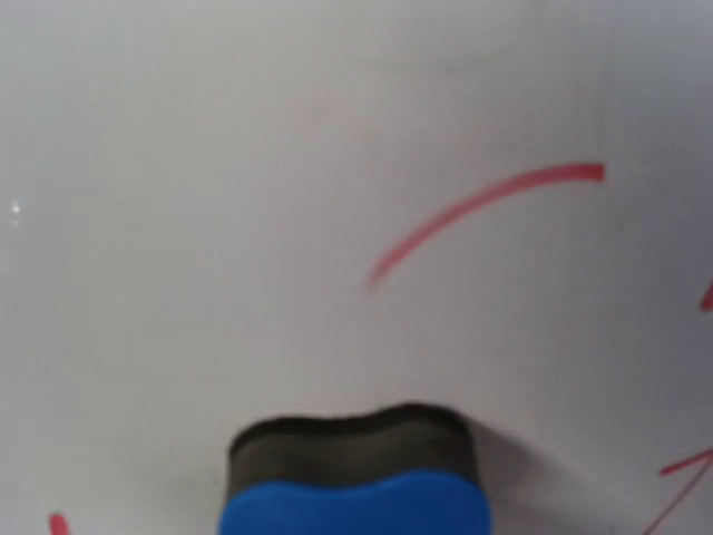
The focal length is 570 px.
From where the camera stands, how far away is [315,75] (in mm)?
66

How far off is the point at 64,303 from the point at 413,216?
0.051m

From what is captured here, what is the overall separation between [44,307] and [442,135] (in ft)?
0.200

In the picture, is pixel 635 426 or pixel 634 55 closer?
pixel 634 55

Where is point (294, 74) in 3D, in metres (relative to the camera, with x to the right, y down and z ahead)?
(-0.007, -0.023, 0.065)

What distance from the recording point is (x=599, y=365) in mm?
88

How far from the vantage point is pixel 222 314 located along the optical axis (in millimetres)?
79

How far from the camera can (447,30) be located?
0.064 meters

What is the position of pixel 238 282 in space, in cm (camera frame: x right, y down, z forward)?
(-1.5, 0.2, 7.7)

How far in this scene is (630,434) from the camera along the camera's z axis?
0.311ft

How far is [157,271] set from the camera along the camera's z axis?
76 millimetres

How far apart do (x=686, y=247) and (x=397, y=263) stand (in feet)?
0.150

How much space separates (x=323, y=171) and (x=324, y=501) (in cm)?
4.3

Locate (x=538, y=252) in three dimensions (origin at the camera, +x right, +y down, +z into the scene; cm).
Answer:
(2.7, -0.2, 7.8)

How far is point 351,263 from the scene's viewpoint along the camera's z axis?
0.077 metres

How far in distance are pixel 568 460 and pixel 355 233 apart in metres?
0.058

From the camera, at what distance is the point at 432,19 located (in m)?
0.063

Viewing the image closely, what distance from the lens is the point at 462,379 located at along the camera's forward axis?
86mm

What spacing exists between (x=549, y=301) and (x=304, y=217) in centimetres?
3.8
